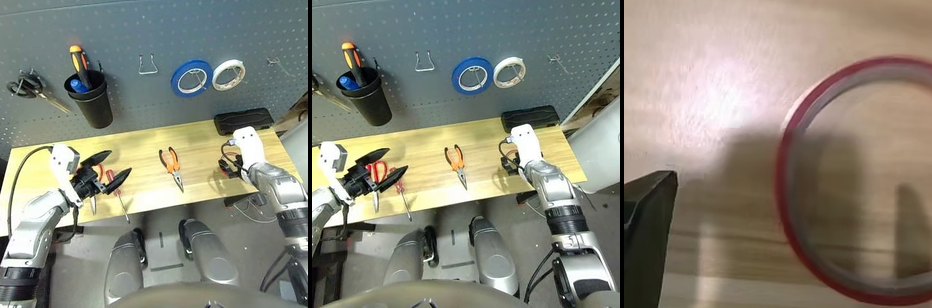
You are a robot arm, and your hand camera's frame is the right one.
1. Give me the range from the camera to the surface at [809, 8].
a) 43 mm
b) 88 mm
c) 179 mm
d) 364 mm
c
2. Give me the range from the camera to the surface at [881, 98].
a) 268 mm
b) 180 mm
b
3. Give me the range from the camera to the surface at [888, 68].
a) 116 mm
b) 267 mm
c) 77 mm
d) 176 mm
d
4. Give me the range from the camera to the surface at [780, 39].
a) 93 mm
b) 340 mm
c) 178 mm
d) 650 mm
c
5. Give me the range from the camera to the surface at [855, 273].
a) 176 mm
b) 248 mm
a
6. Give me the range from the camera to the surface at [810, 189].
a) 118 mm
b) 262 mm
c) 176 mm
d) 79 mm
c
